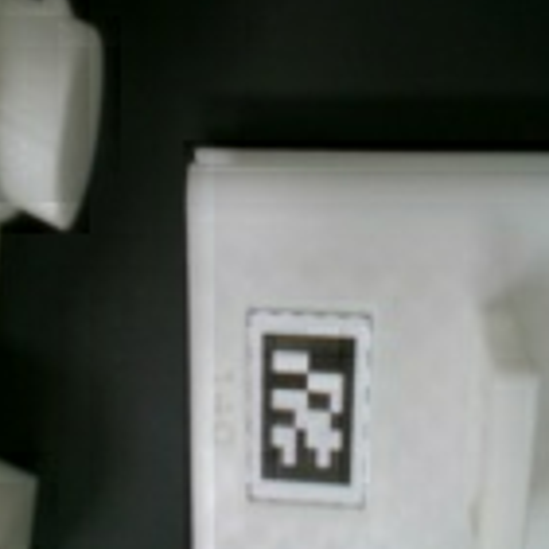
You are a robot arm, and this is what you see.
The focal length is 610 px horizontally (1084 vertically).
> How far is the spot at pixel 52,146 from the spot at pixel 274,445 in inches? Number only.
2.3
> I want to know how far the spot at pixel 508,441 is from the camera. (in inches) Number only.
4.4
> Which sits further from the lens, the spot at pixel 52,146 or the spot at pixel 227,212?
spot at pixel 227,212
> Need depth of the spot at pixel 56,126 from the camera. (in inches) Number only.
3.9
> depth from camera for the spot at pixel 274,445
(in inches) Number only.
5.2
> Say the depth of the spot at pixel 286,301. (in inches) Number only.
5.0
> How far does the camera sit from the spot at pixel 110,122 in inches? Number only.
5.3
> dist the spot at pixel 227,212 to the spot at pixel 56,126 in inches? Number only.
1.5
